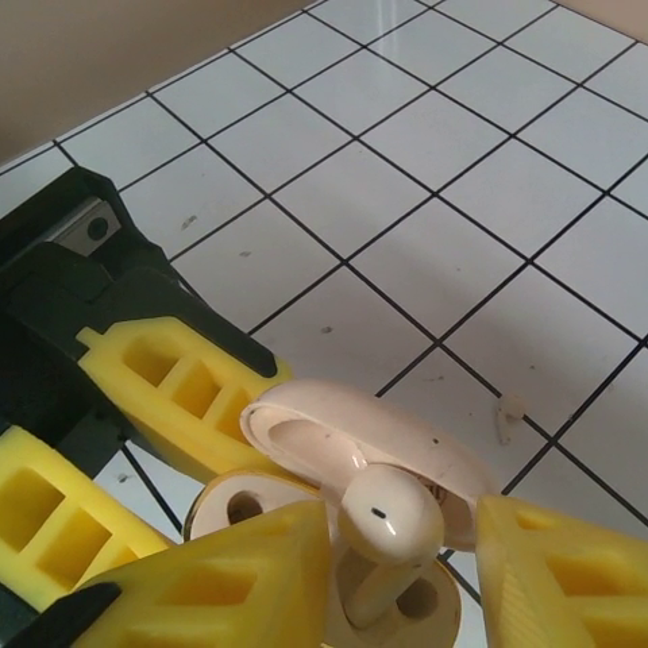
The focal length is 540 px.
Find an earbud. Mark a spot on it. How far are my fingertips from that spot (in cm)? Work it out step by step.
Where the fingertips would meet: at (400, 526), depth: about 9.3 cm
Earbud: at (390, 519), depth: about 8.7 cm
Forward = object depth - fingertip depth = 8.7 - 9.3 = -0.6 cm
Right of the fingertips: about -0.2 cm
Down from the fingertips: about -0.3 cm
Straight-line distance = sqrt(forward^2 + right^2 + down^2) = sqrt((-0.6)^2 + (-0.2)^2 + (-0.3)^2) = 0.7 cm
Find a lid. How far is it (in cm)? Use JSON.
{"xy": [317, 428], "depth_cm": 9.9}
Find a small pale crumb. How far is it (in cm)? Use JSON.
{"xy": [510, 405], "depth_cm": 34.2}
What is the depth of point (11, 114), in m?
0.524
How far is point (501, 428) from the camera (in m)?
0.337
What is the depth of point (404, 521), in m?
0.086
